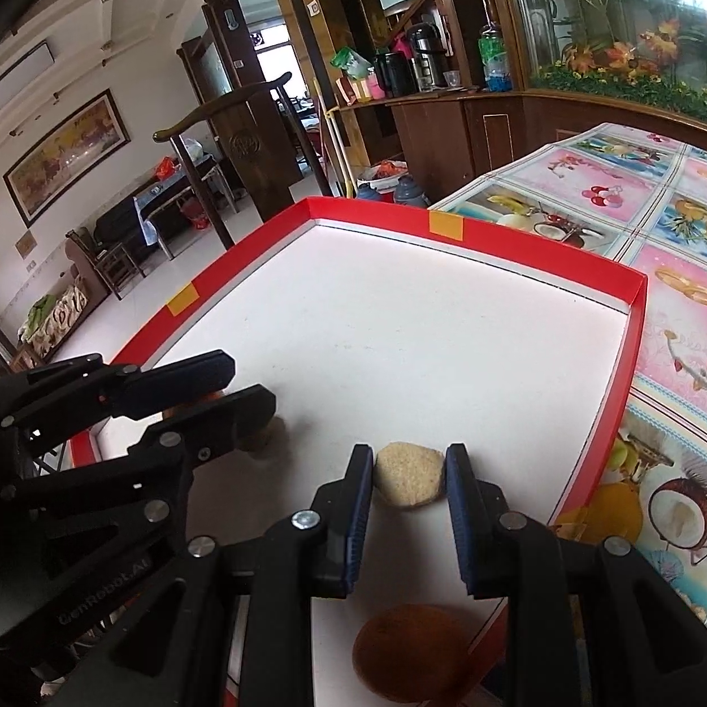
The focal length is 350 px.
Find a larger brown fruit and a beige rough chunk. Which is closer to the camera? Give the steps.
Larger brown fruit: pixel (410, 651), depth ~ 7.0 cm
Beige rough chunk: pixel (408, 473), depth ~ 11.3 cm
Depths: 7.0 < 11.3
Closer: larger brown fruit
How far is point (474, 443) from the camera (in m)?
0.134
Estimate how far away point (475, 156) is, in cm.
120.9
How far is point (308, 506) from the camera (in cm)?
12.7
